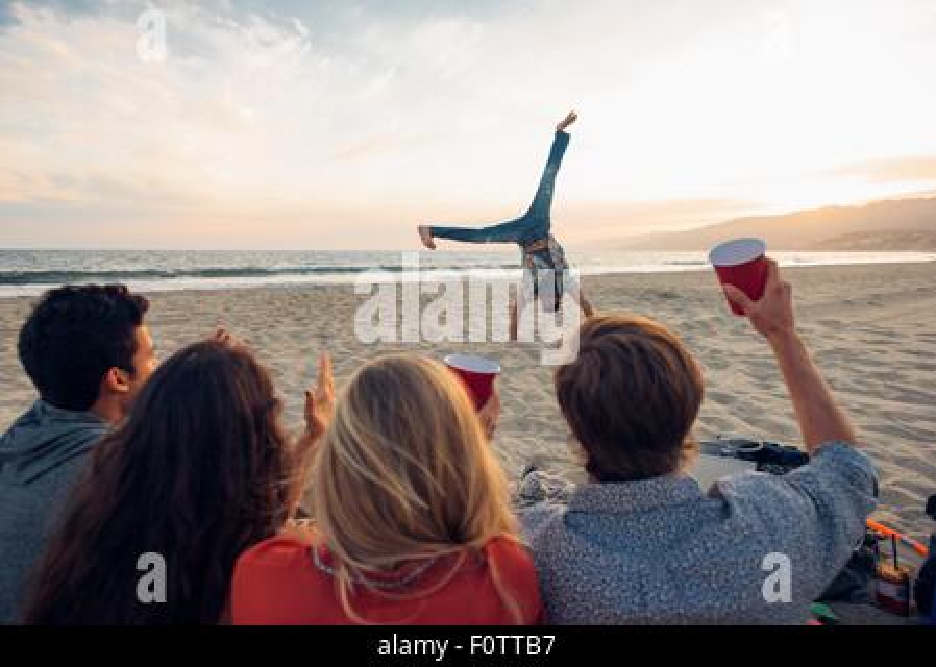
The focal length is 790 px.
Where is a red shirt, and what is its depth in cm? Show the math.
Pixel: (317, 603)
Edges: (232, 586), (538, 590)
Span in the image = sqrt((538 - 232)^2 + (590 - 586)^2) = 306 px
Actual span: about 39.9 cm
Distance from the camera = focal length * actual span / span in the image = 790 * 39.9 / 306 = 103.0 cm
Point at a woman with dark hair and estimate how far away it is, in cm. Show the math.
Pixel: (176, 495)
Edges: (71, 624), (324, 357)
Span in the image = sqrt((324 - 71)^2 + (624 - 357)^2) = 368 px
Actual span: about 54.6 cm
Distance from the camera = focal length * actual span / span in the image = 790 * 54.6 / 368 = 117.2 cm
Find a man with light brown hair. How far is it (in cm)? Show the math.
Pixel: (668, 509)
Edges: (522, 513), (872, 476)
Span in the image = sqrt((872 - 522)^2 + (513 - 476)^2) = 352 px
Actual span: about 50.6 cm
Distance from the camera = focal length * actual span / span in the image = 790 * 50.6 / 352 = 113.6 cm
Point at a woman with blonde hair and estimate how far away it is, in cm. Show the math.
Pixel: (397, 515)
Edges: (315, 622), (495, 397)
Span in the image = sqrt((495 - 315)^2 + (622 - 397)^2) = 288 px
Actual span: about 38.2 cm
Distance from the camera = focal length * actual span / span in the image = 790 * 38.2 / 288 = 104.8 cm
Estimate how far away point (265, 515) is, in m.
1.246
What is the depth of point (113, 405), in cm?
155.3
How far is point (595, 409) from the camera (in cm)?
116.0
